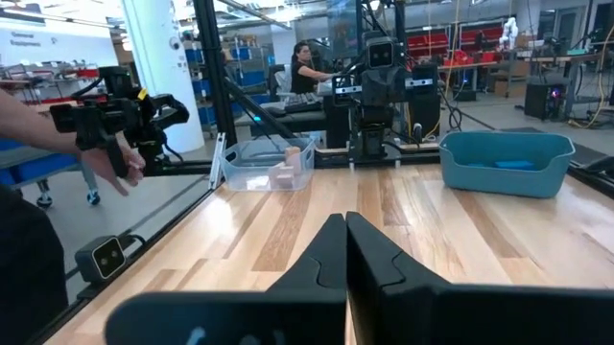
Measured from the camera, is the surface at x=212, y=49 farther than the surface at x=105, y=33? Write 1 for yes and 0 for no.
=> 0
What depth would a depth sensor at the camera report for the surface at x=558, y=34? Use feet. A rough figure will do. Digits only.
=> 13
Camera distance of the surface at x=542, y=64? Use feet. A rough figure will do. Digits only.
=> 14
The surface at x=462, y=82 closer than the surface at x=4, y=166? Write 1 for yes and 0 for no.
=> 0
I'd like the distance from the camera to the surface at x=398, y=202. Use feet. A rough figure will do. Digits only.
=> 2
Give me the direct distance from the surface at x=212, y=49 to the surface at x=105, y=33. Use feet. A rough figure will do. Digits only.
=> 18
How much distance lies between the surface at x=558, y=34 and the surface at x=398, y=202, point to point? Use feet. A rough figure will do. Digits only.
=> 16
Could you tell me how far apart the surface at x=462, y=82 and the surface at x=542, y=64 really are? Use feet. A rough figure will do. Digits only.
=> 3
